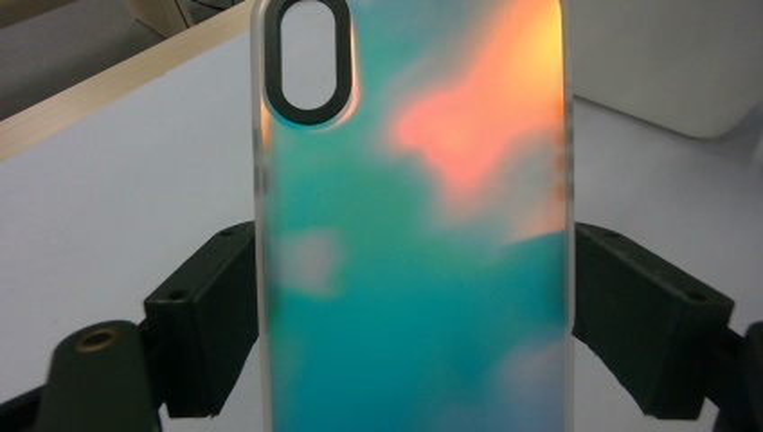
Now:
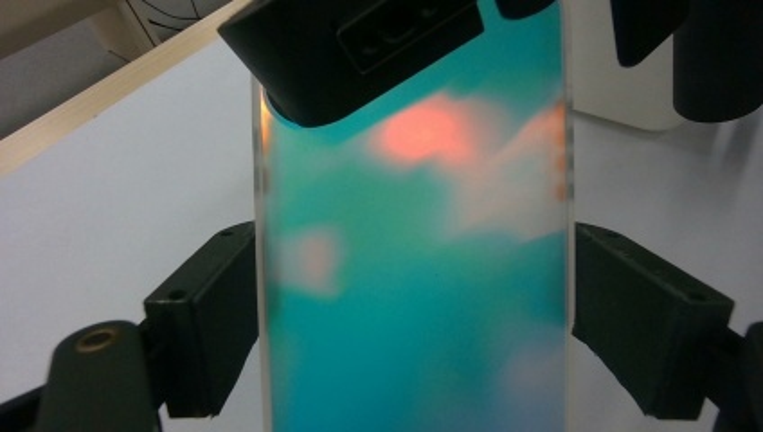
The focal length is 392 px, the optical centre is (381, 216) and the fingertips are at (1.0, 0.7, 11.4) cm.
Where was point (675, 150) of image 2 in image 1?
[718, 159]
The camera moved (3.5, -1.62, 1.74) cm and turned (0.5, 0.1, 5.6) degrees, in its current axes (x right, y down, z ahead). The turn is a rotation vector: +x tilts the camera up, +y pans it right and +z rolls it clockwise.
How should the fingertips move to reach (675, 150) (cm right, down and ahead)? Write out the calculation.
Match in image 1: (718, 159)
Lens distortion: small
With the camera's turn undone = (718, 159) rotated by (-0.5, -0.1, -5.6) degrees = (709, 130)
Disparity in x = 709 - 675 = 34 px
Pixels from centre = 709 - 381 = 328 px
Depth = (focal length * move right - pixels from centre * move ahead) / disparity = (392 * 3.5 - 328 * 1.74) / 34 = (1372 - 570.72) / 34 = 801.28 / 34 = 23.6 cm
Right of the camera ~ 17.9 cm
Down from the camera ~ -4.0 cm
Offset = (right, down, depth) - fingertips = (17.9, -4.0, 23.6) - (1.0, 0.7, 11.4) = (16.9, -4.7, 12.2) cm
Between the fingers? no
